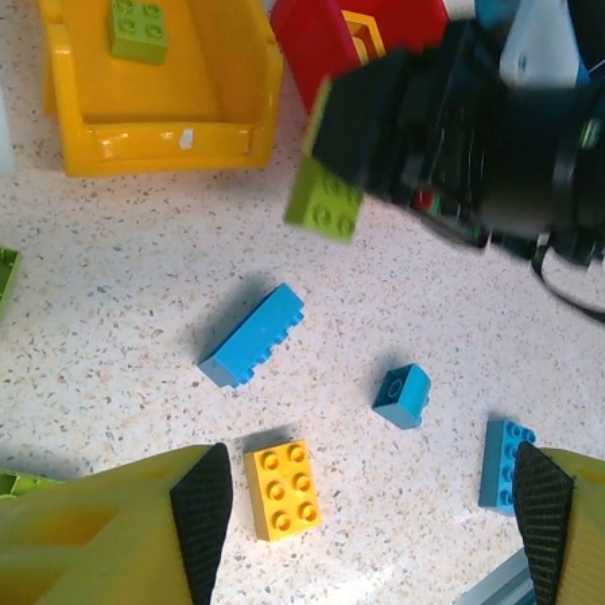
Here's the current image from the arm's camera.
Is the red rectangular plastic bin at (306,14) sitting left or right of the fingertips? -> Hmm, left.
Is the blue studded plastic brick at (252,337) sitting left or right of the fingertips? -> Hmm, left.
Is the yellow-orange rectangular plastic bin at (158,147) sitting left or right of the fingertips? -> Hmm, left.
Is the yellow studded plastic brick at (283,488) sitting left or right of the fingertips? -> Hmm, left.
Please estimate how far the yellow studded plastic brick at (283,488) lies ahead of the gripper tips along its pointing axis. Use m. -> Approximately 0.135 m.
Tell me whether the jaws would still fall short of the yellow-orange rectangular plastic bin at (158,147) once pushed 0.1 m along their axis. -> yes
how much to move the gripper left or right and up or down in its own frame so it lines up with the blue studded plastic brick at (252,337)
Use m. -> The sideways and vertical offset from the gripper's axis to the blue studded plastic brick at (252,337) is 0.069 m left and 0.090 m down.
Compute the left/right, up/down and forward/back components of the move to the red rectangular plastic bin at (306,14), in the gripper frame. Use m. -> You'd move 0.051 m left, 0.073 m up and 0.349 m forward.
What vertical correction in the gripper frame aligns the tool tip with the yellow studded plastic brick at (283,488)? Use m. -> Move 0.158 m down.
